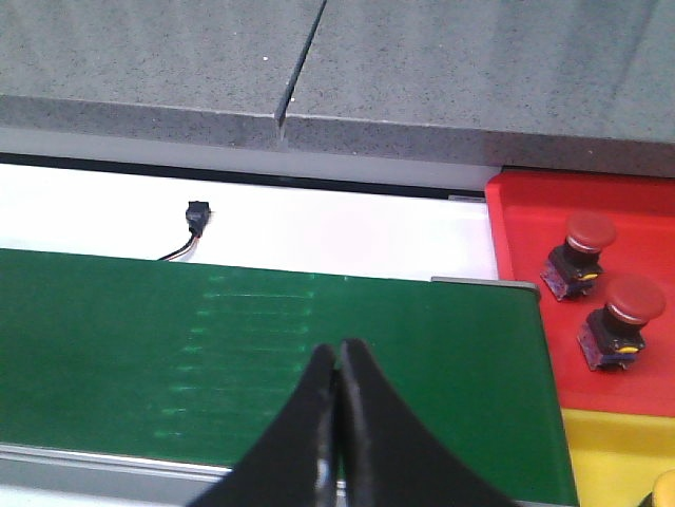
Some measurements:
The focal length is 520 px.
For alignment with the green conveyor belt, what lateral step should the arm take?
left 0.131 m
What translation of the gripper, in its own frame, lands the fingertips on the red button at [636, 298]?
right 0.203 m, down 0.092 m, forward 0.228 m
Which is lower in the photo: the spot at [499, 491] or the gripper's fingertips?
the spot at [499, 491]
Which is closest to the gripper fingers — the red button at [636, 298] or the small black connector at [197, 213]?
the red button
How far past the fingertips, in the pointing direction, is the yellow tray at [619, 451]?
~0.192 m
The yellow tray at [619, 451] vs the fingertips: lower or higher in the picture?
lower
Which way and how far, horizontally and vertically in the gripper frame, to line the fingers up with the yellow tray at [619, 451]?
right 0.193 m, down 0.192 m
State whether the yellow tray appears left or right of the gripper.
right
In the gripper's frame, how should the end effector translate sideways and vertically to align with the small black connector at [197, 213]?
left 0.141 m, down 0.084 m
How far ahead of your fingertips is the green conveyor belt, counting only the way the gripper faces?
~0.193 m
